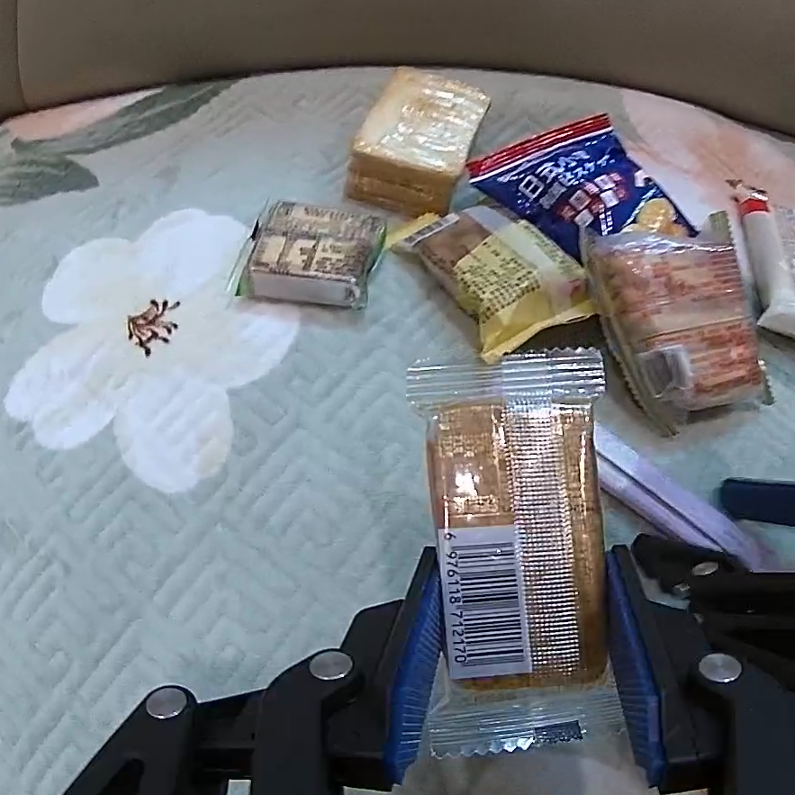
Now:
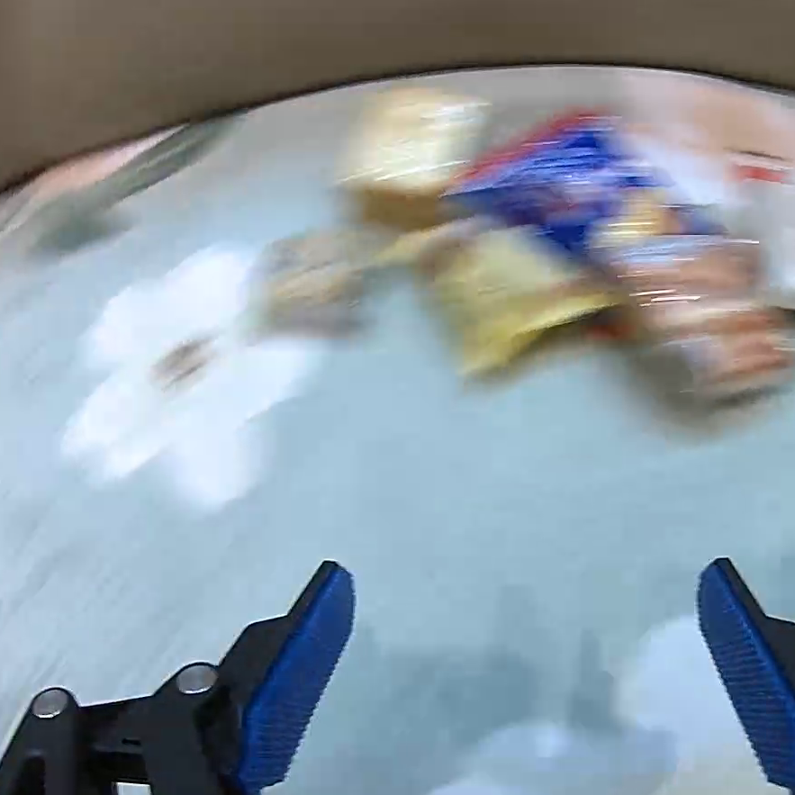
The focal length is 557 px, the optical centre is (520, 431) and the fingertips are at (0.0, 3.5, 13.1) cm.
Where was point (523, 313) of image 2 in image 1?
[526, 307]
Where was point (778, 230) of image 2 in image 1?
[766, 255]
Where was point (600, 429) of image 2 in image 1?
[599, 436]
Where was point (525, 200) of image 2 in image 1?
[530, 196]
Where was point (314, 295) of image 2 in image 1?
[306, 266]
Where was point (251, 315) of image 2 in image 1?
[231, 283]
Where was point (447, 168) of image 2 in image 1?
[455, 153]
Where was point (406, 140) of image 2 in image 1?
[414, 119]
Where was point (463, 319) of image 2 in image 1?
[463, 307]
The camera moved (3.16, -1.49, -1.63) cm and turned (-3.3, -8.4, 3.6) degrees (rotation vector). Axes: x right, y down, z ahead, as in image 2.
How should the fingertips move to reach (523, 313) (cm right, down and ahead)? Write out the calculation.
In image 1: (526, 307)
Lens distortion: small
With the camera's turn undone = (526, 307) rotated by (3.3, 8.4, -3.6) degrees = (600, 268)
Disparity in x = 600 - 523 = 77 px
Pixels from centre = 600 - 520 = 80 px
Depth = (focal length * move right - pixels from centre * move ahead) / disparity = (557 * 3.16 - 80 * (-1.63)) / 77 = (1760.12 - (-130.4)) / 77 = 1890.52 / 77 = 24.6 cm
Right of the camera = (x - centre x) * depth / focal length = (523 - 520) * 24.6 / 557 = 0.1 cm
Down from the camera = (y - centre y) * depth / focal length = (313 - 431) * 24.6 / 557 = -5.2 cm
From the fingertips = (right, down, depth) - fingertips = (0.1, -5.2, 24.6) - (0.0, 3.5, 13.1) = (0.1, -8.7, 11.5) cm
Between the fingers? no
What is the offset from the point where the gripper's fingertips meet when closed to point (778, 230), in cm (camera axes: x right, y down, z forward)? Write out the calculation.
In image 1: (766, 255)
Lens distortion: noticeable, but triangulation still works here
With the camera's turn undone = (766, 255) rotated by (3.3, 8.4, -3.6) degrees = (864, 183)
Disparity in x = 864 - 778 = 86 px
Pixels from centre = 864 - 520 = 344 px
Depth = (focal length * move right - pixels from centre * move ahead) / disparity = (557 * 3.16 - 344 * (-1.63)) / 86 = (1760.12 - (-560.72)) / 86 = 2320.84 / 86 = 27.0 cm
Right of the camera ≈ 14.3 cm
Down from the camera ≈ -11.1 cm
From the fingertips = (right, down, depth) - fingertips = (14.3, -11.1, 27.0) - (0.0, 3.5, 13.1) = (14.3, -14.6, 13.9) cm
Between the fingers? no
